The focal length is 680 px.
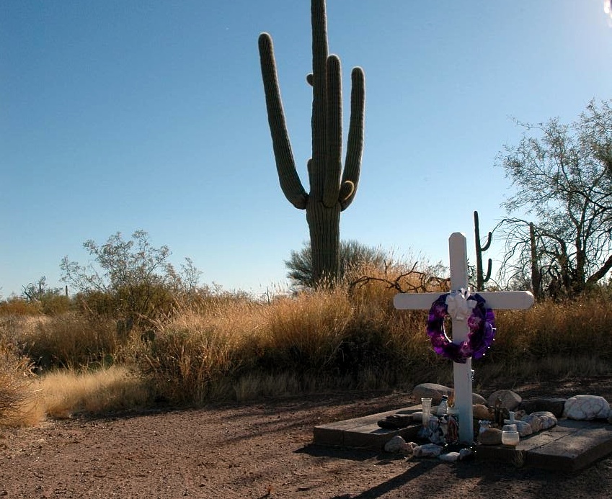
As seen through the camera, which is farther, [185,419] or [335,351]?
[335,351]

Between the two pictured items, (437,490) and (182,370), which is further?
(182,370)

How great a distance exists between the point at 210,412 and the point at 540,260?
11.3m

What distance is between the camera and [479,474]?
5.25 metres

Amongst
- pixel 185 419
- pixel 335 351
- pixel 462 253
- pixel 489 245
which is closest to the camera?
pixel 462 253

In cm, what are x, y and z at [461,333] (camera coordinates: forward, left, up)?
(625, -143, -77)

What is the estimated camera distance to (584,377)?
11.5 meters

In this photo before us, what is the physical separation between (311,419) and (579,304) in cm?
822

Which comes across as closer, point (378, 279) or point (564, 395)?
point (564, 395)

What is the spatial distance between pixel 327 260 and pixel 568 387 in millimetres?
7619

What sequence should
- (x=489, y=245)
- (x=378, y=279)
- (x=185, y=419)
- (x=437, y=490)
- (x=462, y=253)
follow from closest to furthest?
(x=437, y=490), (x=462, y=253), (x=185, y=419), (x=378, y=279), (x=489, y=245)

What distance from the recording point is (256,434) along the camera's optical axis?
24.1 feet

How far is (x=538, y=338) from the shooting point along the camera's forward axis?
13.4 m

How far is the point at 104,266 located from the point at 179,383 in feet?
29.5

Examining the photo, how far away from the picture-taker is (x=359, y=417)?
8.03 meters

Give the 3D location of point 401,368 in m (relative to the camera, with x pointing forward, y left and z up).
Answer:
(11.48, -1.60, -2.00)

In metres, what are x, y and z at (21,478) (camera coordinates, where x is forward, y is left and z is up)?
(5.79, 2.41, -1.95)

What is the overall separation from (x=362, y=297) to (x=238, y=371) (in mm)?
3373

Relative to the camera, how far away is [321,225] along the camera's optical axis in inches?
671

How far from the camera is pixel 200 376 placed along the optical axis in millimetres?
10023

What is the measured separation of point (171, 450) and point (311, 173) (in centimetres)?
1177

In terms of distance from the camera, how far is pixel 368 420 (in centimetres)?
699

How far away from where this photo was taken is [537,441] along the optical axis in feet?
18.8
